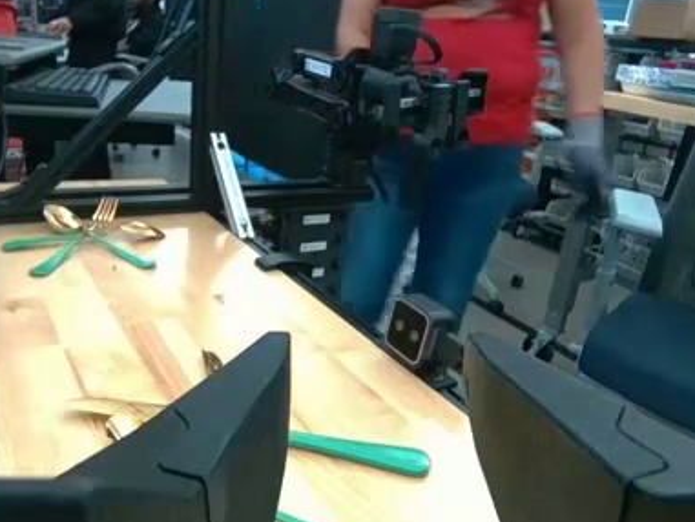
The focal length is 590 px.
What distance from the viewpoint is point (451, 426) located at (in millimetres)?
410

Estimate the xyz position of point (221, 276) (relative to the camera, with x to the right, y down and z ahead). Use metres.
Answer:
(-0.127, 0.016, 0.595)

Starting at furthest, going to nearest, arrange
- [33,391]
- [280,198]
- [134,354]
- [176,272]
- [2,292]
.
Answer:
1. [280,198]
2. [176,272]
3. [2,292]
4. [134,354]
5. [33,391]

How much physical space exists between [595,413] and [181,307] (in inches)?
18.96

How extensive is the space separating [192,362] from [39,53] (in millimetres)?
1008

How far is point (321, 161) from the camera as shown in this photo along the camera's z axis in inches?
37.26

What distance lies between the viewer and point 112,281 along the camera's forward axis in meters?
0.549

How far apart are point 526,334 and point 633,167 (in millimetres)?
1059

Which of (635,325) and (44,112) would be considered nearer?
(44,112)

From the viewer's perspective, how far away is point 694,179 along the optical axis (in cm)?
134.8

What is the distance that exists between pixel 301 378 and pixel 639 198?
120.6 cm

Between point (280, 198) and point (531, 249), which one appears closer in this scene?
point (280, 198)

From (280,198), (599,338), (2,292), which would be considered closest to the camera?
(2,292)

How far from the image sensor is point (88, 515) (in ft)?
0.110

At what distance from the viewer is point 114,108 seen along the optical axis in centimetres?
68.9

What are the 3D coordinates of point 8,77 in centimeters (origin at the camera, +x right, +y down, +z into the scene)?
(-60.5, -32.7, 102.7)

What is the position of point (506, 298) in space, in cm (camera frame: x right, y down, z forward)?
(72.7, 17.1, 273.8)

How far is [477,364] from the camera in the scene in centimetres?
10.3

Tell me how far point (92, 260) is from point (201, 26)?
317mm

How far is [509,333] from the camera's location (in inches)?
94.08

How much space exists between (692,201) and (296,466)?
131.2cm

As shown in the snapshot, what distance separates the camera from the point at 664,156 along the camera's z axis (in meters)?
2.669
